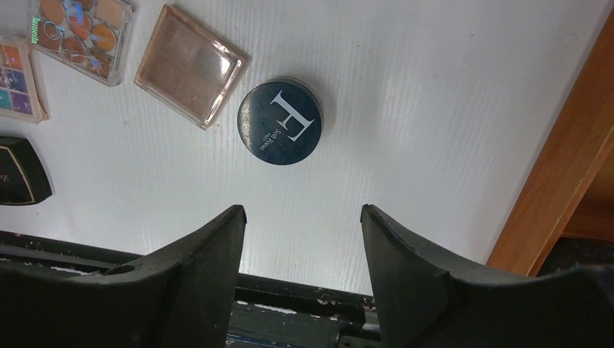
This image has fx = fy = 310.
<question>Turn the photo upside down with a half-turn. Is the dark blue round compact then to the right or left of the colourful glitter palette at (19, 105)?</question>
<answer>left</answer>
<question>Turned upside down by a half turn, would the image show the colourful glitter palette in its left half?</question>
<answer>no</answer>
